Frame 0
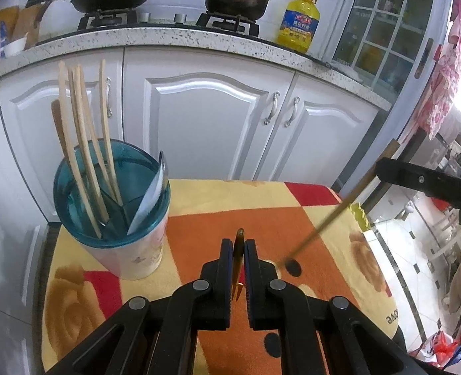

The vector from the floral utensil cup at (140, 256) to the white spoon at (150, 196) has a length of 6.0 cm.
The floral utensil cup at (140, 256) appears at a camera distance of 17.6 cm.
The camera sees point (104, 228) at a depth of 19.5 cm.
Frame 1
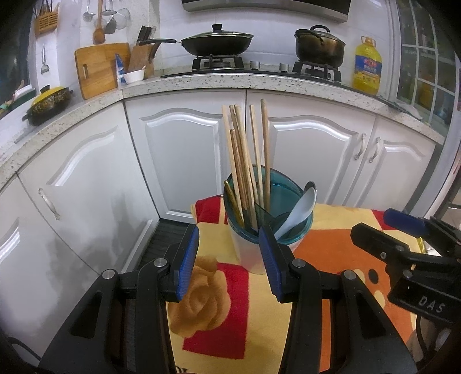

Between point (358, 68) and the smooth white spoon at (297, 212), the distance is 99.4 cm.
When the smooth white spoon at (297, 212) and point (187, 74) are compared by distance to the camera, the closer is the smooth white spoon at (297, 212).
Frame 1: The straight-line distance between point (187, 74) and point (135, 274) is 59.3 cm.
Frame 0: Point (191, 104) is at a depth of 49.8 cm.
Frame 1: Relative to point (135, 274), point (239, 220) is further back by 17.2 cm.
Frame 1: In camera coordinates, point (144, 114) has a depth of 55.3 cm.
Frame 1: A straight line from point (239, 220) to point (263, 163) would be 39.5 cm long.
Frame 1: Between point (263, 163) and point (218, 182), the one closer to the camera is point (263, 163).
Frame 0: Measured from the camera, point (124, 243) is 14.8 cm away.
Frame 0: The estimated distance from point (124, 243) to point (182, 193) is 21.0 cm.
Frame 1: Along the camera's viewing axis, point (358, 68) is 59.8 cm out.
